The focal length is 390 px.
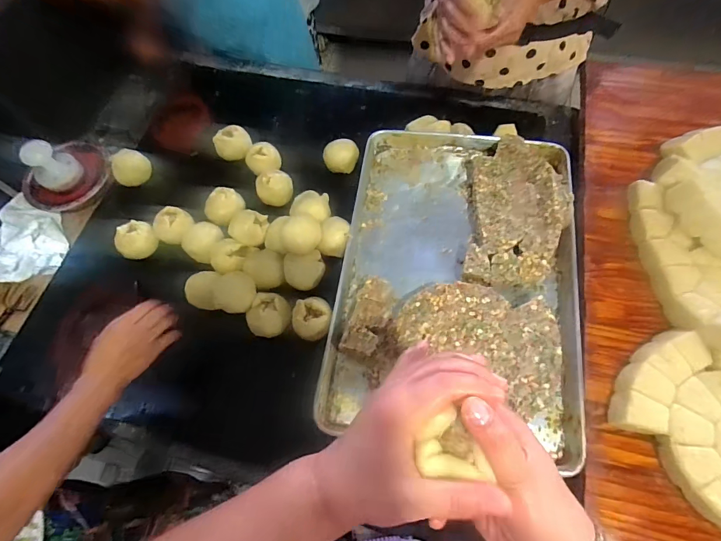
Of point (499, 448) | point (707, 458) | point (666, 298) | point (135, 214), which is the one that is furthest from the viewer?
point (135, 214)

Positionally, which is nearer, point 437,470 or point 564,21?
point 437,470

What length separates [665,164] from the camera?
720 mm

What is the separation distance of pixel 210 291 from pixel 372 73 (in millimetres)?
1907

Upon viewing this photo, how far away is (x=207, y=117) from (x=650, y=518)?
3.684 feet

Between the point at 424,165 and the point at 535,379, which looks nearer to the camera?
the point at 535,379

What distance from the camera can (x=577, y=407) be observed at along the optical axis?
591 millimetres

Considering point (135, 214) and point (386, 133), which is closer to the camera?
point (386, 133)

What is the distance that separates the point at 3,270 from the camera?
768 mm

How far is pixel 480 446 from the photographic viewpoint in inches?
9.86

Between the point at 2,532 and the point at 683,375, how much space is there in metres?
0.839

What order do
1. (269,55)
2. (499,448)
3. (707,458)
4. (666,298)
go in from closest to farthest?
1. (499,448)
2. (707,458)
3. (666,298)
4. (269,55)

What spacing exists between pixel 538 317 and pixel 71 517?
31.35 inches

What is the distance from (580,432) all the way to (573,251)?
30.0cm

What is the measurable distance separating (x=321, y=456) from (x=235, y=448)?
494 mm

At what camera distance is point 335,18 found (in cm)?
196.1

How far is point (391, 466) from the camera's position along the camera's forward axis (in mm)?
255

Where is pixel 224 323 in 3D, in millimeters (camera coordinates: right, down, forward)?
(-267, 105, 762)

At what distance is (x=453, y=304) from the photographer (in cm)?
64.9

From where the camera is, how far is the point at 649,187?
69.5 cm

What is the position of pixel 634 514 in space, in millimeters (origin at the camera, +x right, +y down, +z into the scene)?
(374, 333, 530)

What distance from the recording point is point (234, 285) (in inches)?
27.20

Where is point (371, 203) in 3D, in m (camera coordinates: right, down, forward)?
(0.023, -0.138, 0.794)
